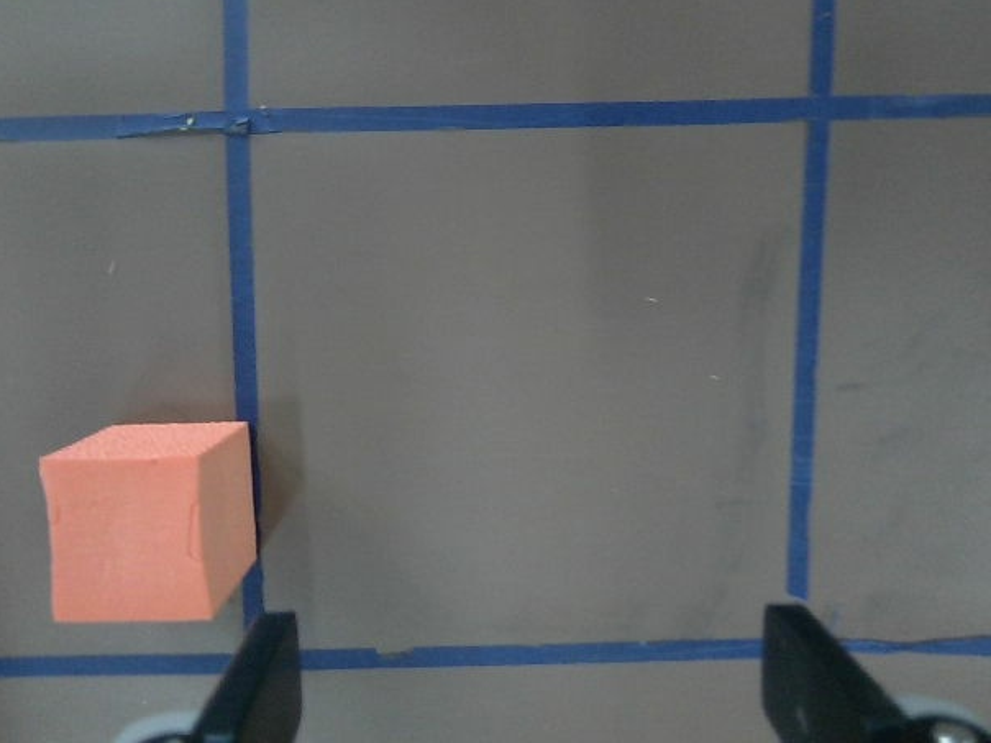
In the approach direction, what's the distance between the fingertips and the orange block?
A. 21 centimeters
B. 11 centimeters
B. 11 centimeters
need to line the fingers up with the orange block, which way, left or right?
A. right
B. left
B. left
